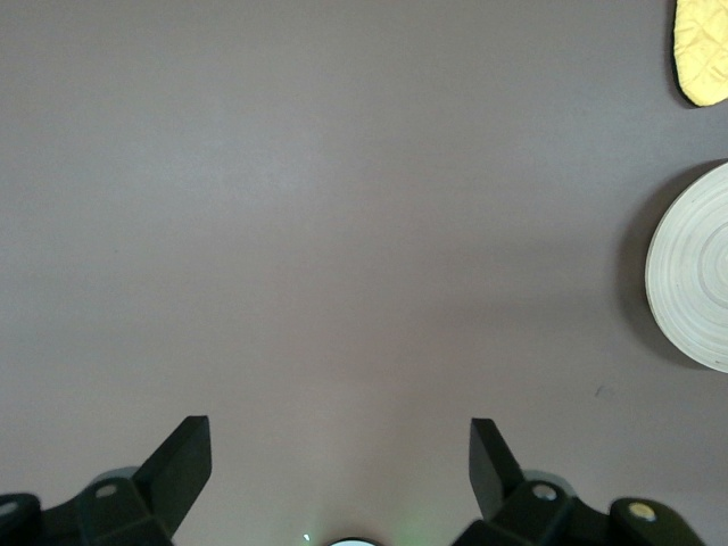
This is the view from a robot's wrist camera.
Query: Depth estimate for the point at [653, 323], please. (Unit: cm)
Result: Approx. 64.1 cm
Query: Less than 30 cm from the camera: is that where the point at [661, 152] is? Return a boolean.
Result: False
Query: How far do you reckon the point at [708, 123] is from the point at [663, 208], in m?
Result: Approx. 0.122 m
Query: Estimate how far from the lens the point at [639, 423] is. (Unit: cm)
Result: Approx. 66.8 cm
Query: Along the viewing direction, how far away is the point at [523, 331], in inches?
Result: Approx. 25.5 in
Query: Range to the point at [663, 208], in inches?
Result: Approx. 24.1 in
